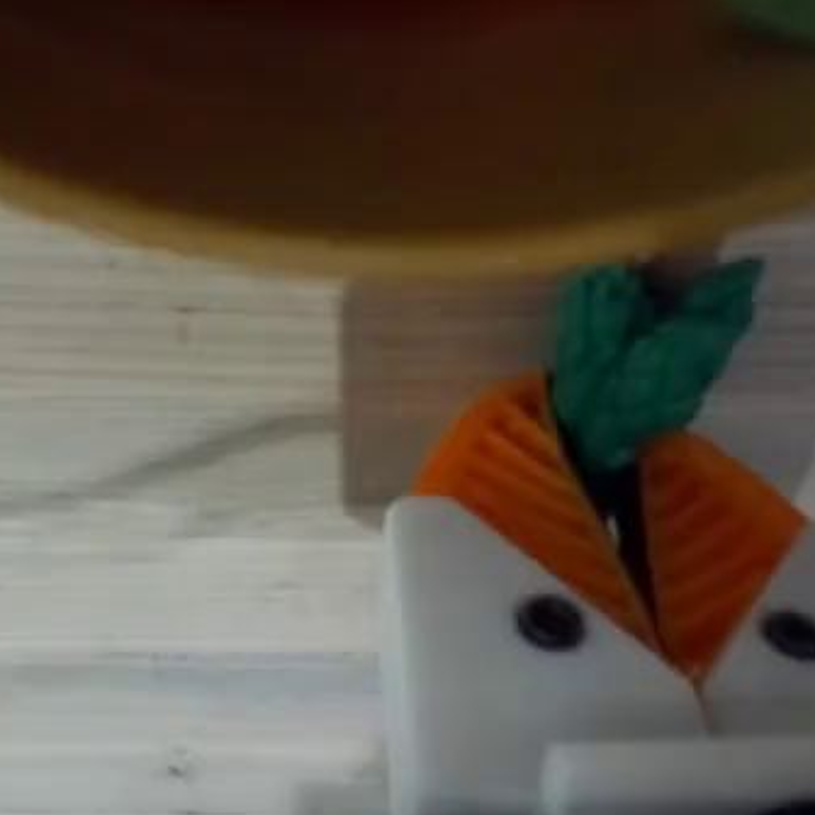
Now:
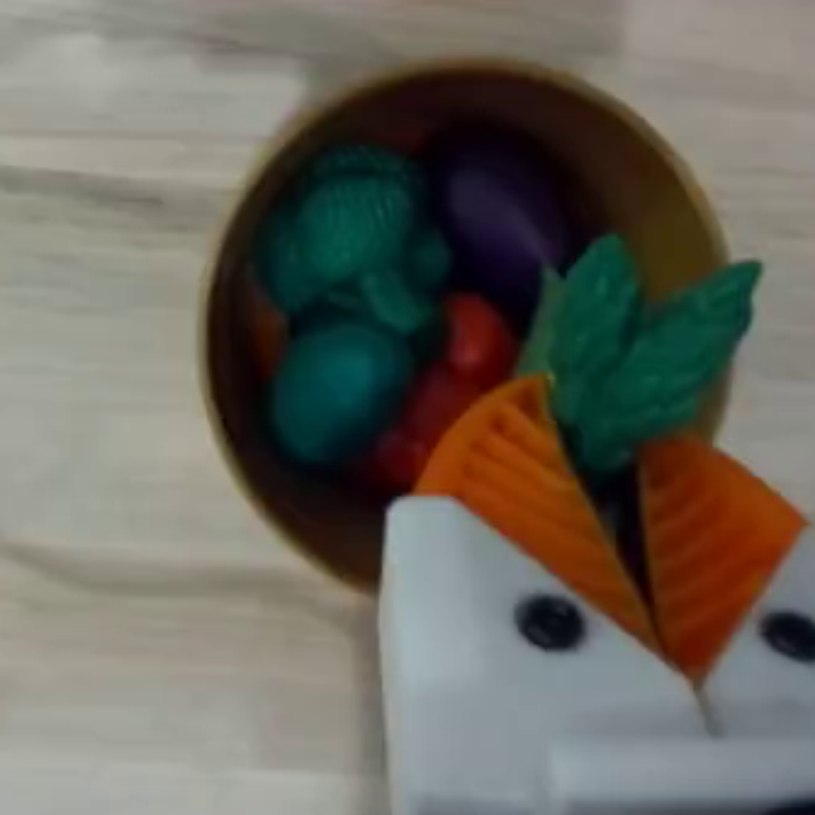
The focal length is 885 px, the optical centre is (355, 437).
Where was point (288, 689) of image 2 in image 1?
[184, 294]
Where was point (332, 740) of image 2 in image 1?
[282, 382]
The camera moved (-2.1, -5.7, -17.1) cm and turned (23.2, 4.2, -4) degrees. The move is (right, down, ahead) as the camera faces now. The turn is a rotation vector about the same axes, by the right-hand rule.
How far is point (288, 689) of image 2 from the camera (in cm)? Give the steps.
Same point in image 1: (184, 294)
Lens distortion: small
Corrected for the turn = (184, 294) rotated by (-23.2, -4.2, 4) degrees = (110, 644)
Parallax in x = 110 - 288 = -178 px
Pixels from centre = 110 - 355 = -245 px
Depth = (focal length * move right - pixels from centre * move ahead) / parallax = (885 * (-2.1) - (-245) * (-17.1)) / (-178) = (-1858.5 - 4189.5) / (-178) = -6048 / (-178) = 34.0 cm
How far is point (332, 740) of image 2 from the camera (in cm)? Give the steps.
Same point in image 1: (282, 382)
Lens distortion: small
Corrected for the turn = (282, 382) rotated by (-23.2, -4.2, 4) degrees = (200, 746)
Parallax in x = 200 - 332 = -132 px
Pixels from centre = 200 - 355 = -155 px
Depth = (focal length * move right - pixels from centre * move ahead) / parallax = (885 * (-2.1) - (-155) * (-17.1)) / (-132) = (-1858.5 - 2650.5) / (-132) = -4509 / (-132) = 34.2 cm
